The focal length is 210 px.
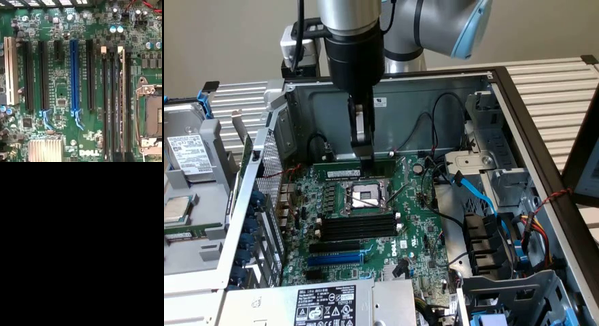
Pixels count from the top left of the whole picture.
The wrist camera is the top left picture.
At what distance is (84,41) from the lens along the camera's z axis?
26.9 cm

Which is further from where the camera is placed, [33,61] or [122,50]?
[33,61]

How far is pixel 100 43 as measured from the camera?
0.873ft

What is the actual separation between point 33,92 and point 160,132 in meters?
0.177

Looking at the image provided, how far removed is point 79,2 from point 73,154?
0.197 meters

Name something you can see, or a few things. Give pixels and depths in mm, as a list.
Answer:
- ram (122, 101): 261 mm

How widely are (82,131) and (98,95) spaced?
54mm

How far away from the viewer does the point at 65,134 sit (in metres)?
0.280

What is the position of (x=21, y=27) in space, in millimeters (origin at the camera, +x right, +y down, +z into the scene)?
(-77, -70, 279)

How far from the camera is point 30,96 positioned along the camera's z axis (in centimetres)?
27.8

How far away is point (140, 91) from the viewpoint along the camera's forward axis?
0.854 feet

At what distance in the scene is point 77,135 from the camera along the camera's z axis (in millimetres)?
278

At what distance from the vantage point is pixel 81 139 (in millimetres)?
277

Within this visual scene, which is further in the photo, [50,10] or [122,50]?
[50,10]

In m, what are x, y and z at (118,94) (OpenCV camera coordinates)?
(0.050, 0.018, 0.264)

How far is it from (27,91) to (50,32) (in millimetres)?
83

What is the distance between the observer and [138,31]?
0.846ft

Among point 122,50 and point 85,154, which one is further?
point 85,154
